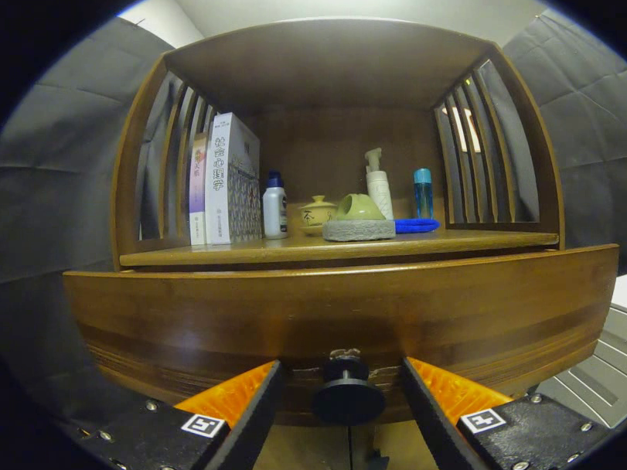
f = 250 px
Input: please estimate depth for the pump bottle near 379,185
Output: 47.7 centimeters, roughly.
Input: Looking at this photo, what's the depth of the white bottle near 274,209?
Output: I'd say 44.0 centimeters.
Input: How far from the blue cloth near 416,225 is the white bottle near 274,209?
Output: I'd say 24.5 centimeters.
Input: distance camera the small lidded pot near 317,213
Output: That's 45.0 centimeters.
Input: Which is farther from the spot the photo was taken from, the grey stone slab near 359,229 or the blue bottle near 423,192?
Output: My answer is the blue bottle.
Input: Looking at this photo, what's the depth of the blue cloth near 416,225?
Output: I'd estimate 39.7 centimeters.
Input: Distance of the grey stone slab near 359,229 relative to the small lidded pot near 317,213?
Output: Around 20.5 centimeters, point to point.
